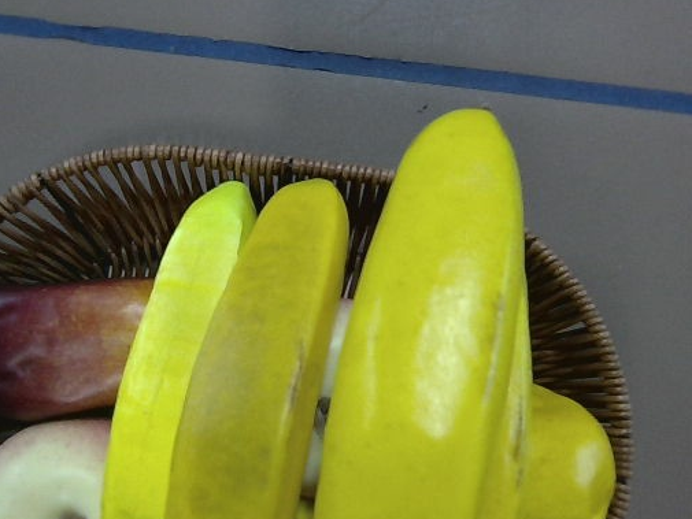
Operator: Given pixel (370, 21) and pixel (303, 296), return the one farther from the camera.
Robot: pixel (370, 21)
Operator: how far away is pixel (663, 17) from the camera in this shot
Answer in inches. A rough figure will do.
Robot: 12
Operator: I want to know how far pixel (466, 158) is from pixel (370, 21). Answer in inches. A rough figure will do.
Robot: 7
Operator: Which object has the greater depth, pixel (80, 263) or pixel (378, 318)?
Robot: pixel (80, 263)
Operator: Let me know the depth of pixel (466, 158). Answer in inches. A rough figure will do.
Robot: 6
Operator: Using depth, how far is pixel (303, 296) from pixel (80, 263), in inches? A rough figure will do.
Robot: 6
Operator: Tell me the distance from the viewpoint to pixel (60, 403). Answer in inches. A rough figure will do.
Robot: 10
